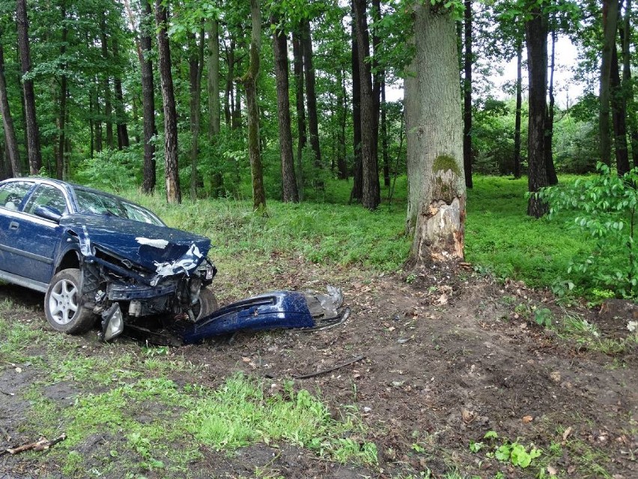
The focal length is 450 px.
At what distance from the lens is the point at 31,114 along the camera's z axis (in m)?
18.2

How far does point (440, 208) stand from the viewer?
22.9 ft

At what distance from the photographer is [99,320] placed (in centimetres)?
572

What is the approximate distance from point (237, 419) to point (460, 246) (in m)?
4.58

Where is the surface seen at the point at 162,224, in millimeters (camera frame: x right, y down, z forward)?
(-2402, -229, 6883)

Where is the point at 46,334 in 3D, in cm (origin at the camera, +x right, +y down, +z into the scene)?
(-315, 110, 519)

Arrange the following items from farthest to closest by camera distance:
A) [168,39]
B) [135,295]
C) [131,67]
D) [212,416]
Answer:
[131,67] → [168,39] → [135,295] → [212,416]

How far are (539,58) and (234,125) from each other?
15236mm

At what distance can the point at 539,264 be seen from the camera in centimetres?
726

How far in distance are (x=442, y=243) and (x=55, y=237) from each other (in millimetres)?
5413

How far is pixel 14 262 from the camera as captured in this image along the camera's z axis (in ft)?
20.1

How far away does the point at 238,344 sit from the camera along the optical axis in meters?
5.68

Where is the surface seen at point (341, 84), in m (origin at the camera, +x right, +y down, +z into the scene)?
(1.29, -9.06, 26.28)

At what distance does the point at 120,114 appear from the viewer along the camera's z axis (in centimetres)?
2564

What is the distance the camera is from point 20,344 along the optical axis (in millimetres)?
4910

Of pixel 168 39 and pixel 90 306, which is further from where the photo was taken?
pixel 168 39

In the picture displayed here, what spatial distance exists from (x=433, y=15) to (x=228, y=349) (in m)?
5.81

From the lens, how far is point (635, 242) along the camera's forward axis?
550 cm

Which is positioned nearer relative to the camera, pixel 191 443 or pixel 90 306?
pixel 191 443

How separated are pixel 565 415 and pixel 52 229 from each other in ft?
19.9

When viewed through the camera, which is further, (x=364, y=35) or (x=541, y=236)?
(x=364, y=35)

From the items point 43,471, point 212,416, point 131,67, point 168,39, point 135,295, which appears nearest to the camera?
point 43,471

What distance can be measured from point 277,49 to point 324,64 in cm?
735
